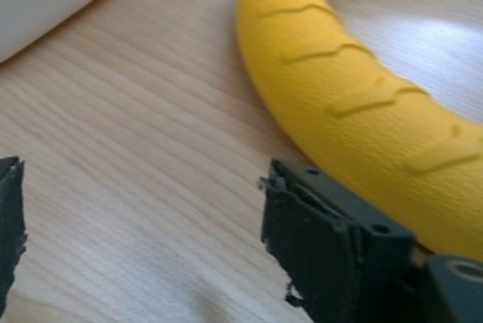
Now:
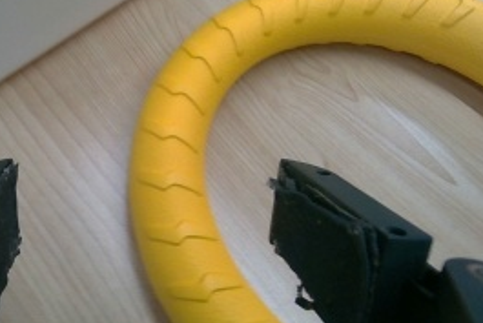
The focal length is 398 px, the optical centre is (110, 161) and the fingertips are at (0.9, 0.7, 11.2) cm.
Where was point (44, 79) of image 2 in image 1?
[97, 29]
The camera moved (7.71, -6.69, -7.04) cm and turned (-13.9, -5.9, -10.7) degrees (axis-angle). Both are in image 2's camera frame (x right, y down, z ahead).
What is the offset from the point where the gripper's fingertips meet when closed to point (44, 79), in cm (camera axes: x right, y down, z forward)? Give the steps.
Match in image 1: (97, 29)
Lens distortion: small
With the camera's turn undone = (97, 29) rotated by (13.9, 5.9, 10.7) degrees = (177, -87)
Disparity in y = -87 - 79 = -166 px
Pixels from centre = -87 - 161 = -248 px
Depth = (focal length × move down - pixels from centre × move ahead) / disparity = (398 × (-6.69) - (-248) × (-7.04)) / (-166) = (-2662.62 - 1745.92) / (-166) = -4408.54 / (-166) = 26.6 cm
Right of the camera = (x - centre x) × depth / focal length = (44 - 110) × 26.6 / 398 = -4.4 cm
Down from the camera = (y - centre y) × depth / focal length = (79 - 161) × 26.6 / 398 = -5.5 cm
From the fingertips = (right, down, depth) - fingertips = (-4.4, -5.5, 26.6) - (0.9, 0.7, 11.2) = (-5.3, -6.2, 15.4) cm
Between the fingers? no
